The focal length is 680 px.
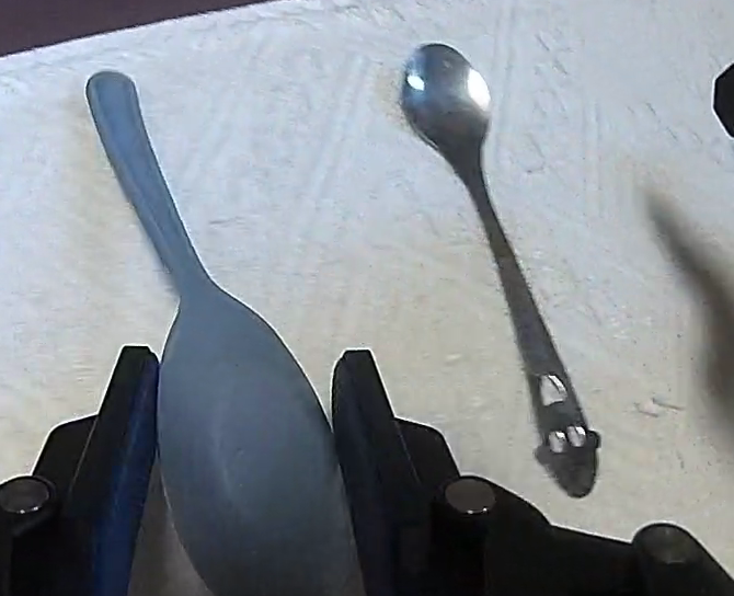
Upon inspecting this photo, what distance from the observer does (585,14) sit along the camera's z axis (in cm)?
24.1

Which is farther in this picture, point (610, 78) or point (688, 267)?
point (610, 78)

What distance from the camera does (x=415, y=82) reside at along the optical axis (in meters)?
0.195

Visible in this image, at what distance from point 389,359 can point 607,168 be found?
99 millimetres

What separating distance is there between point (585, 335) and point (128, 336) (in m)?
0.116

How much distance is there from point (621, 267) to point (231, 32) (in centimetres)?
14.3

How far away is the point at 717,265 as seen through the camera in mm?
193

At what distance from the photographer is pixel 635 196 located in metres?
0.200

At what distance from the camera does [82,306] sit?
0.154 meters

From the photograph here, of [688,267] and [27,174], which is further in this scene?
[688,267]

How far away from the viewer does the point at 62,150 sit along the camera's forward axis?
174 mm

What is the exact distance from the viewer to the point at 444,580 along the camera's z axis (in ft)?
0.242

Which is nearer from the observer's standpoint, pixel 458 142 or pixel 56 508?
pixel 56 508

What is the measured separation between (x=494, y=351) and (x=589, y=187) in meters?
0.066

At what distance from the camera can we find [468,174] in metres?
0.193

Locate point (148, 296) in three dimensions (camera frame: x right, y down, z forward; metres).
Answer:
(-0.053, 0.000, 0.159)

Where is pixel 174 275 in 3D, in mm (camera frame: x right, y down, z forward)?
(-46, -5, 159)

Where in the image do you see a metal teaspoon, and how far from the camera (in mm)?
(448, 98), 195 mm

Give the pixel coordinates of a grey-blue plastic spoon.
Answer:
[242, 491]
